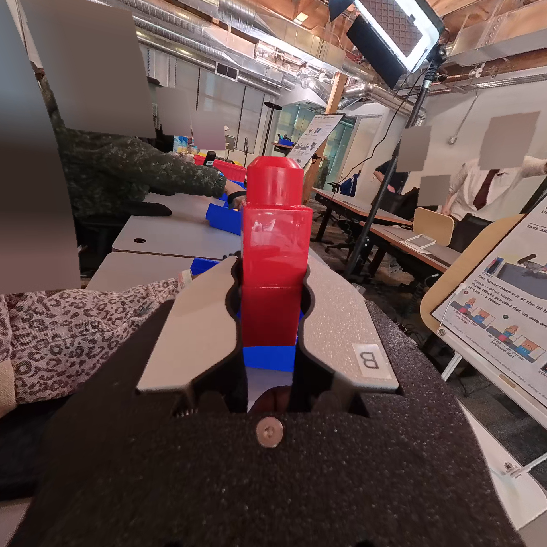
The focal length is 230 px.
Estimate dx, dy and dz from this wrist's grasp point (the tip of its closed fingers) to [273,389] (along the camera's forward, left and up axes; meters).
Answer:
(0.224, -0.002, -0.195)

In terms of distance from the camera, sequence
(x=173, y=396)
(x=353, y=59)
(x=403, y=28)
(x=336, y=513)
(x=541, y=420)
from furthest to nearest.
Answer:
(x=353, y=59) > (x=403, y=28) > (x=541, y=420) > (x=173, y=396) > (x=336, y=513)

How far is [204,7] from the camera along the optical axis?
10.705 feet

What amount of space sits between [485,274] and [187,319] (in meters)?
0.485

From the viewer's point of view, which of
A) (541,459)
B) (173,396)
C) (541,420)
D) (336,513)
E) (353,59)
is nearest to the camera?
(336,513)

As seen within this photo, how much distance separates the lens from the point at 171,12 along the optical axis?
165.08 inches

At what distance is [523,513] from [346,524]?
0.541 meters

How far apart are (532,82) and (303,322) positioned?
5.918 metres

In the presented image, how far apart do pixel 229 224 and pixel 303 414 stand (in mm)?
969

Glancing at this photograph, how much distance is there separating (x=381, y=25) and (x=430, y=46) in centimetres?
13.8

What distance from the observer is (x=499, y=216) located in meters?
3.561

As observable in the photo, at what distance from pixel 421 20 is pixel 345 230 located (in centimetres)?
213.4

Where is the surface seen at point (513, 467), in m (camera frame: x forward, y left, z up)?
(0.358, -0.374, -0.303)

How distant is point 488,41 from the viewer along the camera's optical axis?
253.2 cm

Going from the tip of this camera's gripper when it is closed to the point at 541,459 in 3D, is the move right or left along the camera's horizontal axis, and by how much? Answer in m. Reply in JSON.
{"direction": "right", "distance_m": 0.375}

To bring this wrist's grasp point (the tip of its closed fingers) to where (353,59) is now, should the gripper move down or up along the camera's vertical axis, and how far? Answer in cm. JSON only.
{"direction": "up", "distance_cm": 398.6}

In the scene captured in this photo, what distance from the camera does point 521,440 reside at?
51.30 inches

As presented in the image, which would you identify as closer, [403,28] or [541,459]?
[541,459]

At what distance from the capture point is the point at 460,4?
2665 millimetres

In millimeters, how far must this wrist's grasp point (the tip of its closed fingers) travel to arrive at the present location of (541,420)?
411

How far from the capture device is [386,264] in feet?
11.173

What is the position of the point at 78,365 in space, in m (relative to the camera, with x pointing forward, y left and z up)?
(0.342, 0.290, -0.136)

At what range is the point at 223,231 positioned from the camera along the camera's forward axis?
98.9 centimetres

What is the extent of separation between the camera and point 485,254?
39.0 centimetres

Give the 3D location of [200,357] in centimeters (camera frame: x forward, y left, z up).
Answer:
(7.0, 2.2, -2.6)

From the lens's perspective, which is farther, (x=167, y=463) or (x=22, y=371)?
(x=22, y=371)

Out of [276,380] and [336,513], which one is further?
[276,380]
